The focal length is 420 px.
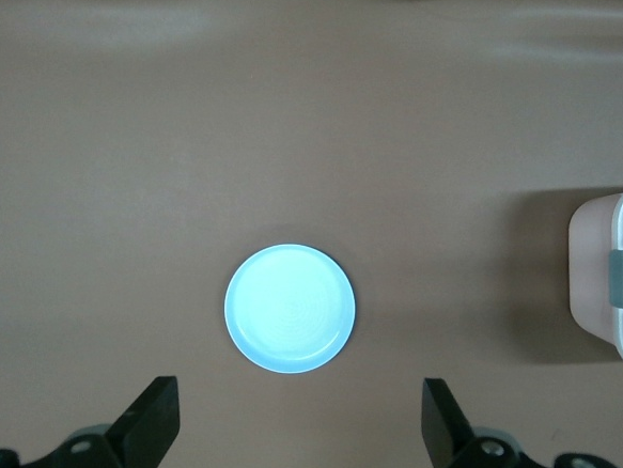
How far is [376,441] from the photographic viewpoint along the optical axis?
603 millimetres

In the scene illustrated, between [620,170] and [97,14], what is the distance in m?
0.792

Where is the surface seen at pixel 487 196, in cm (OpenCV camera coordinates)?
(25.7, -5.5, 59.5)

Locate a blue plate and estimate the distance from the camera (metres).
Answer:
(291,308), 0.601 metres

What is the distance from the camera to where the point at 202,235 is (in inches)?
23.98

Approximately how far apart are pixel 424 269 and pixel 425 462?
0.948 ft

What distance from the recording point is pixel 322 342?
599 millimetres

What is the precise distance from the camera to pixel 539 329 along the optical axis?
0.594 m

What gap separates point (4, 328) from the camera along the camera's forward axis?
2.030ft

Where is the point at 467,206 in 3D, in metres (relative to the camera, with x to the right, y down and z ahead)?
(0.228, -0.039, 0.597)

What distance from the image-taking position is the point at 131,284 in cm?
61.3

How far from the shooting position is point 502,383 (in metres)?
0.597

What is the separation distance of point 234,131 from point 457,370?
479 millimetres

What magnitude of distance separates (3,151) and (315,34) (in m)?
0.483

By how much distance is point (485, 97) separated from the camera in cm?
59.4
